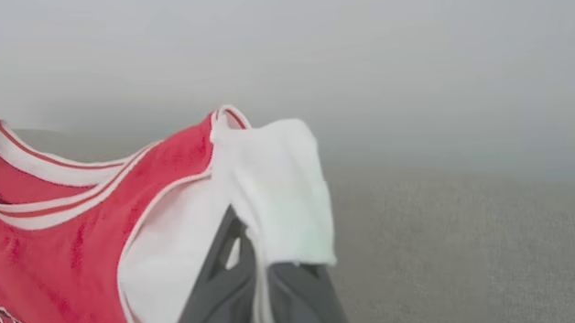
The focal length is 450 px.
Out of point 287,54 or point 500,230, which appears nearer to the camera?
point 500,230

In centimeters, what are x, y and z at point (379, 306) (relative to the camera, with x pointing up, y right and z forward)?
(-11.1, 7.0, 36.6)

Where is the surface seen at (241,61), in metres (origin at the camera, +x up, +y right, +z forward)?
(0.131, -0.061, 0.587)

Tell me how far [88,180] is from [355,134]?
0.434 meters

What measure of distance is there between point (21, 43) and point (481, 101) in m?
0.672

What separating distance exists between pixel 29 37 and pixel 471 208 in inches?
25.79

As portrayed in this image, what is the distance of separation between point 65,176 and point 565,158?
0.564 metres

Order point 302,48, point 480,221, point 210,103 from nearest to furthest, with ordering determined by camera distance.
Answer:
point 480,221 < point 302,48 < point 210,103

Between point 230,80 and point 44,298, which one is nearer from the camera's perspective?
point 44,298

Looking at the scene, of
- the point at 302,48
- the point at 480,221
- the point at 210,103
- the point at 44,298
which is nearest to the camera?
the point at 44,298

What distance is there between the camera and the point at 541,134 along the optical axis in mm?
560

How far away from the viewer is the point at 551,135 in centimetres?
55.6

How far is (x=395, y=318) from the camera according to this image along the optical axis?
0.359 m

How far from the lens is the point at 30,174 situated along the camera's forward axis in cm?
27.6

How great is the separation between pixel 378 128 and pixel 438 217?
8.96 inches

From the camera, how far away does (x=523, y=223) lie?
0.401 meters

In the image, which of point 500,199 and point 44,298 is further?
point 500,199

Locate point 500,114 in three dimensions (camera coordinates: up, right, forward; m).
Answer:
(0.055, 0.248, 0.552)

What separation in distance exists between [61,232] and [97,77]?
50.2 cm

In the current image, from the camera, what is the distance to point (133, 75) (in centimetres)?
66.6

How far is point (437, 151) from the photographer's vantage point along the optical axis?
62.5 cm

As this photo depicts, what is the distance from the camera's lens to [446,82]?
1.758ft

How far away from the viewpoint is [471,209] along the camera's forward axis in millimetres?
415
